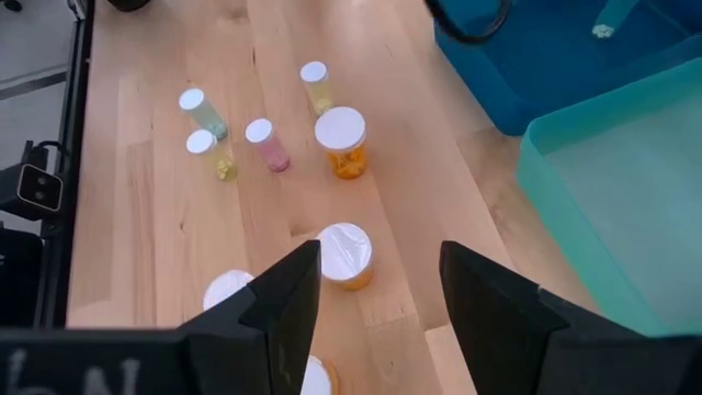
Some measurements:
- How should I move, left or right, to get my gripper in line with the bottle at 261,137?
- left
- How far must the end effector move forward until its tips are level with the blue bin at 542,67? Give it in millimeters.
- around 326 mm
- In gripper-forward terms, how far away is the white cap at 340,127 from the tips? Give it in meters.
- around 0.224 m
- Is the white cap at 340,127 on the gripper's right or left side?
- left
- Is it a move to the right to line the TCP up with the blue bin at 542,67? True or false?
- true
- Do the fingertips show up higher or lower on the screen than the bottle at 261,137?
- lower
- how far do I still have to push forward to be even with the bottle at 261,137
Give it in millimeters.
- around 230 mm
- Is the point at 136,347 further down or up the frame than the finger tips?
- down
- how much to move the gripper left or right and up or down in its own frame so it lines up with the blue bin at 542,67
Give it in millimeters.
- 202 mm to the right / 53 mm up
